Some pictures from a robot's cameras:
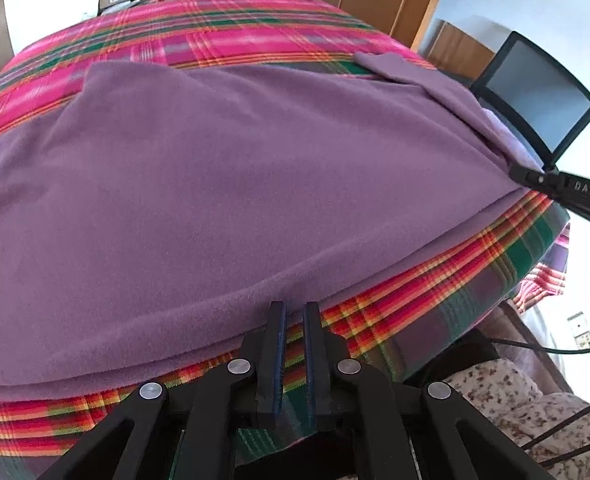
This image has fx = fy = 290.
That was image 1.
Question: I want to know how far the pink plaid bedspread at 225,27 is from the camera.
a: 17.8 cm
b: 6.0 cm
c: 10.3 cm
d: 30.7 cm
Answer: d

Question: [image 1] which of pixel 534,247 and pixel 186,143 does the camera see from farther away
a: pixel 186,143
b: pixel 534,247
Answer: b

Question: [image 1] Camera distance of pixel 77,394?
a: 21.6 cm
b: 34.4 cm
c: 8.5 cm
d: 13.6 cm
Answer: c

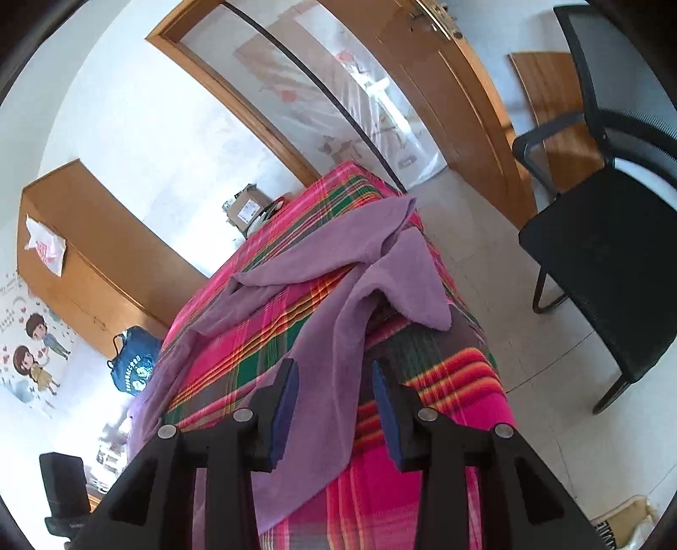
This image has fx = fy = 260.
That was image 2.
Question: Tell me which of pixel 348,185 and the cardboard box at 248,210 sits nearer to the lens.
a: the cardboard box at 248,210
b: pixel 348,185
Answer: b

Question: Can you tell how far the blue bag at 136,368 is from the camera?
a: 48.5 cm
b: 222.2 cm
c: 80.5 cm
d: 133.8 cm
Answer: c

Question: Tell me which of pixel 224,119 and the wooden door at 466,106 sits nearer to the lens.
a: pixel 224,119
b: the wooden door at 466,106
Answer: b

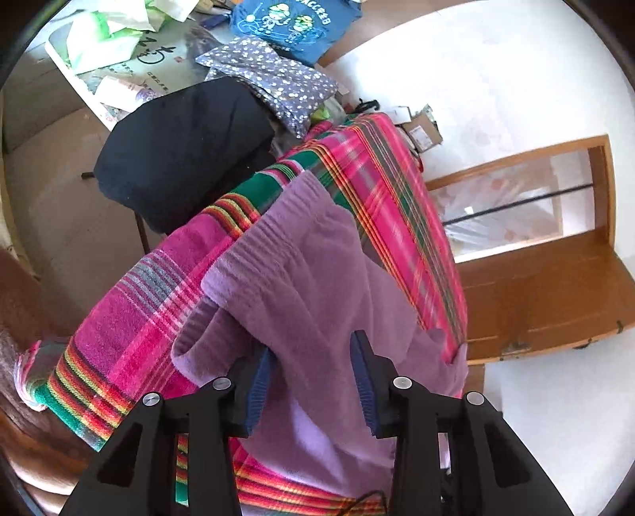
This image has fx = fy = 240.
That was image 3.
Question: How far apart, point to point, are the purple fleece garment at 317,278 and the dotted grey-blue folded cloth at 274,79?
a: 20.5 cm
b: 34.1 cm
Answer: b

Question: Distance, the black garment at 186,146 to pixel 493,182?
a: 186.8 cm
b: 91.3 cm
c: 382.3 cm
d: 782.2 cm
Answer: a

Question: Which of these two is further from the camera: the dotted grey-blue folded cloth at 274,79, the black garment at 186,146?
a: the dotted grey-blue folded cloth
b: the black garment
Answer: a

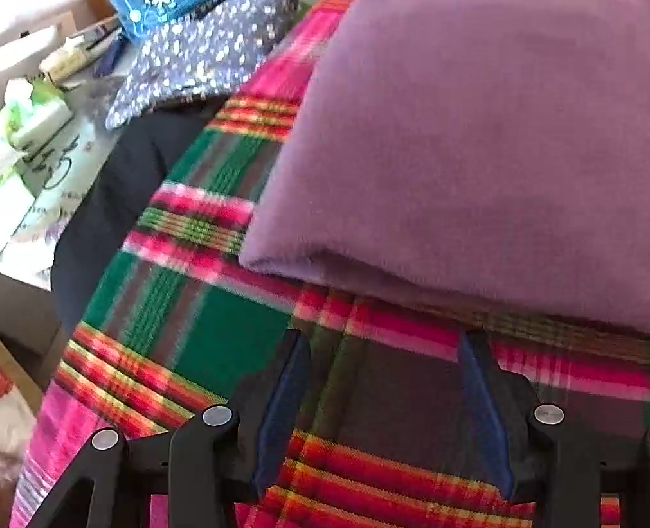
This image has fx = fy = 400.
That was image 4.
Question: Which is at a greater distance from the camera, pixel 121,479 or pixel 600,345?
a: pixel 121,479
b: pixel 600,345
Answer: b

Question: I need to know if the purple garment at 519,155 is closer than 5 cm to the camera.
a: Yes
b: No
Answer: b

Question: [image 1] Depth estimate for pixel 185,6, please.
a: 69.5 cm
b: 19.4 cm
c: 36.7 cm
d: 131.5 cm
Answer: c

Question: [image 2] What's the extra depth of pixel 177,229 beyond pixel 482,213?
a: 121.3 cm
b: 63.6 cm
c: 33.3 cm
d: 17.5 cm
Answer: c

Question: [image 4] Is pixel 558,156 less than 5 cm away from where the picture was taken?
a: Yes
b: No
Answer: b

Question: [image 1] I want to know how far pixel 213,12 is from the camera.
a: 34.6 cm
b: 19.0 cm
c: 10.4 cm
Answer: a

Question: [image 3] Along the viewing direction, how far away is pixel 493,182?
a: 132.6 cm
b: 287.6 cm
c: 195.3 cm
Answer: a

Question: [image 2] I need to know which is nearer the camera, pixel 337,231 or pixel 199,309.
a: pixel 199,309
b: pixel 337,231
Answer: b

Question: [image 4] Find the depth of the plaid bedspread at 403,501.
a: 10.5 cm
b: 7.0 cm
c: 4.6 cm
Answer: a

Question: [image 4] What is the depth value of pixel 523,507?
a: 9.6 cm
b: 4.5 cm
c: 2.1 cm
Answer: a

